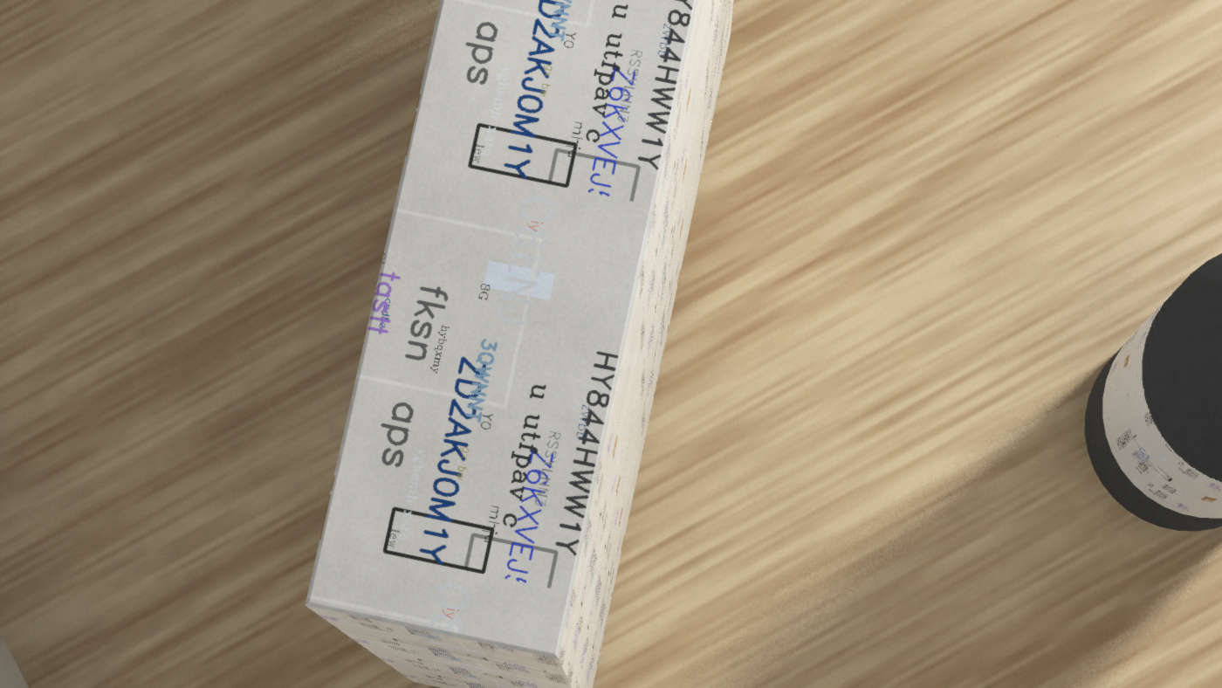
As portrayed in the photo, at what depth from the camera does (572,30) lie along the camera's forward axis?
681 mm

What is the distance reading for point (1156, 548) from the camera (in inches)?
38.36

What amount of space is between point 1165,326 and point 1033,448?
5.63 inches

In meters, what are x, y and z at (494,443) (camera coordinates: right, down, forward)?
(-0.023, 0.020, 0.669)

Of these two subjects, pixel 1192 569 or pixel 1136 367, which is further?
pixel 1192 569

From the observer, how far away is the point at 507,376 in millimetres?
671

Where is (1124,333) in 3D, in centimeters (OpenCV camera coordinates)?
(14.9, -0.3, 98.4)

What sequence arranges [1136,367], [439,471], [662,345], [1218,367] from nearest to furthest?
[439,471] < [1218,367] < [1136,367] < [662,345]

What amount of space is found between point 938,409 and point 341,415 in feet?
0.57

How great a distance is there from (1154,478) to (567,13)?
294mm

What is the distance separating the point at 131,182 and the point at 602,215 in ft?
1.14

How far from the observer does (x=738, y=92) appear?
3.266 ft

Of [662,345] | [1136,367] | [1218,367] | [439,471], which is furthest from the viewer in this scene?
[662,345]

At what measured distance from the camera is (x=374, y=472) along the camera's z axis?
66.8 centimetres

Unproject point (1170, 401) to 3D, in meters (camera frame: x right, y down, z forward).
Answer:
(0.139, 0.014, 0.839)

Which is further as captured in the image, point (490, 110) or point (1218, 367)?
point (1218, 367)

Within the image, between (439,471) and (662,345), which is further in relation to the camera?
(662,345)

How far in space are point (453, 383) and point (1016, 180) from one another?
0.36m

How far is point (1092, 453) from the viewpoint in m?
0.97

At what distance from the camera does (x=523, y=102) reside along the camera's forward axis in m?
0.68

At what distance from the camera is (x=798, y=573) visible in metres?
0.97

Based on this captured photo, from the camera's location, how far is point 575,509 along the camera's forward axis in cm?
66.7

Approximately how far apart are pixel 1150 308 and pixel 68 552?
32.2cm
